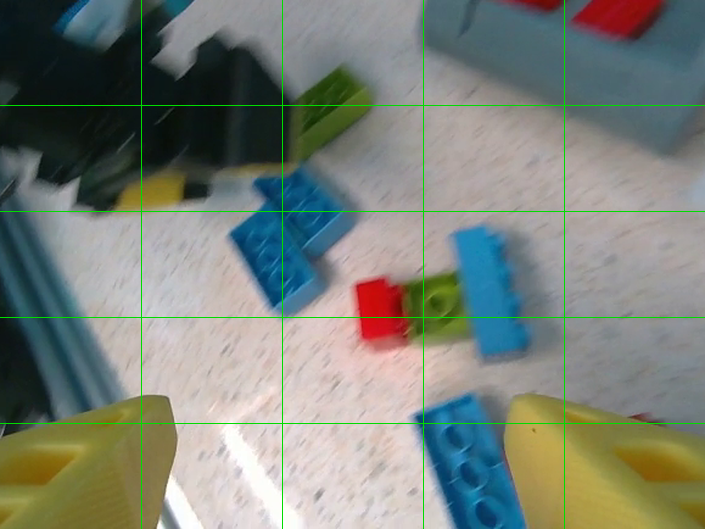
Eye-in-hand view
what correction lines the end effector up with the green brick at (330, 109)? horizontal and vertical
Shift it 0.3 cm left and 1.0 cm up.
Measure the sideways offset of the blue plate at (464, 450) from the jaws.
5.7 cm right, roughly.
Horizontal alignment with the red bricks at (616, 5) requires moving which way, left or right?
Confirmed: right.
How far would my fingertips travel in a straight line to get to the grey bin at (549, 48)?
Around 22.6 cm to the grey bin at (549, 48).
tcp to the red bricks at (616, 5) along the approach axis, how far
23.8 cm along the approach axis.
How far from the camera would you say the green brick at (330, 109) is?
It's about 32.0 cm away.
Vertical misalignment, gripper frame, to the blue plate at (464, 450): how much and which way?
Just 10.3 cm down.
